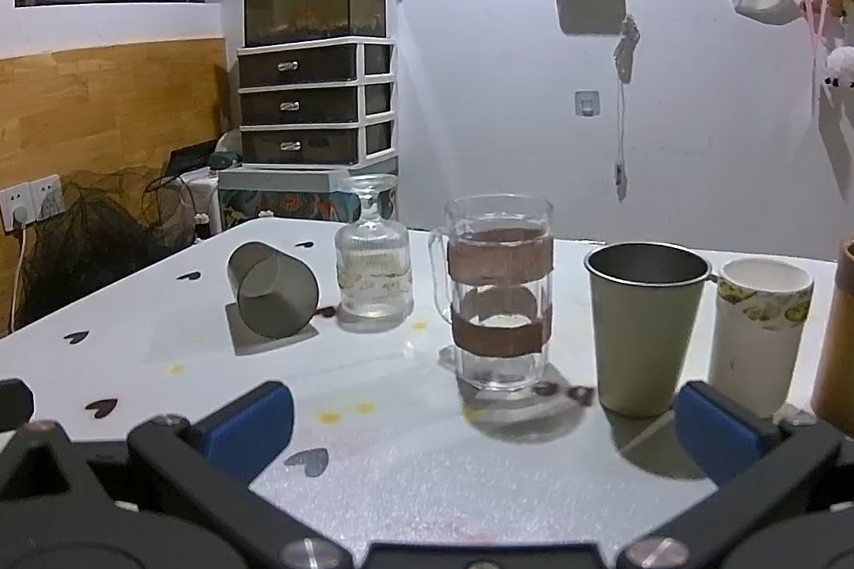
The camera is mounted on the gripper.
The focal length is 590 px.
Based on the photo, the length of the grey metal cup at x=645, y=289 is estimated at 119 mm.
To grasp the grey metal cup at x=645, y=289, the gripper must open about 65 mm.
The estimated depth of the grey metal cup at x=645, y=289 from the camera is 339 mm.
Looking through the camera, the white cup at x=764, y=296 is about 325 mm away.
